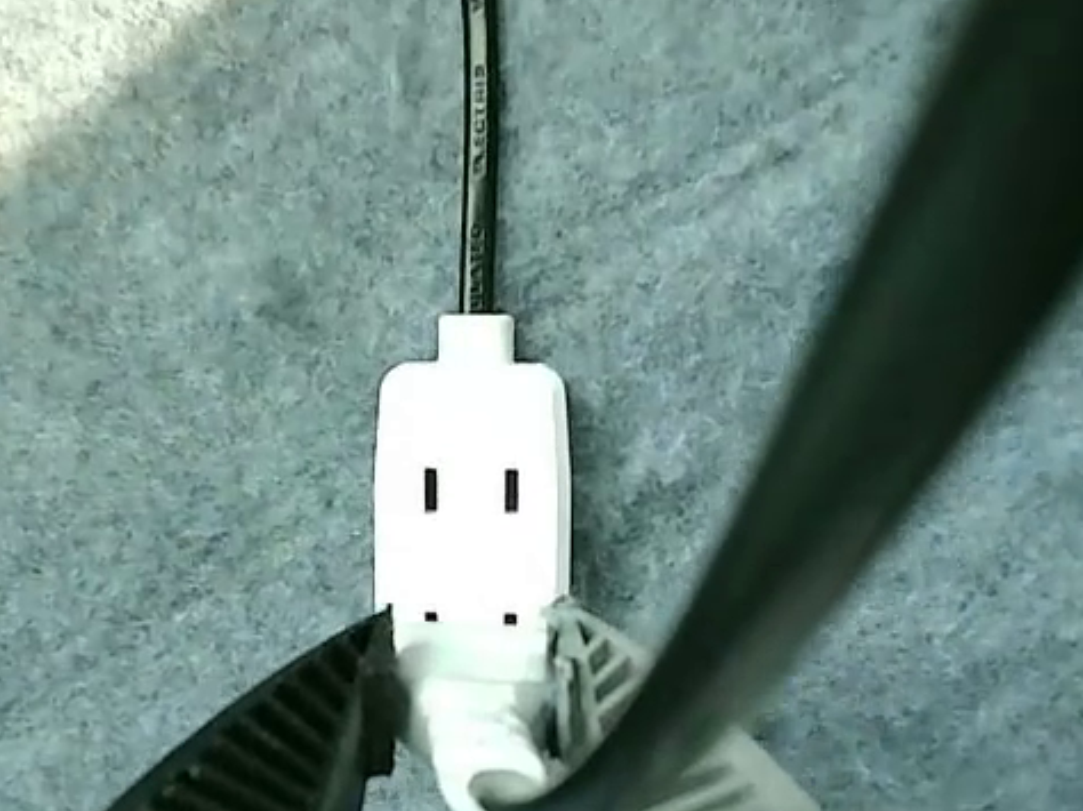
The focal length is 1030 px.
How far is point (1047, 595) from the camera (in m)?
0.17
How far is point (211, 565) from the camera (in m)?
0.18
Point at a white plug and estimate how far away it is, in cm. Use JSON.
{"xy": [469, 423], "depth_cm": 15.1}
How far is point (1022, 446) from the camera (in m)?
0.16
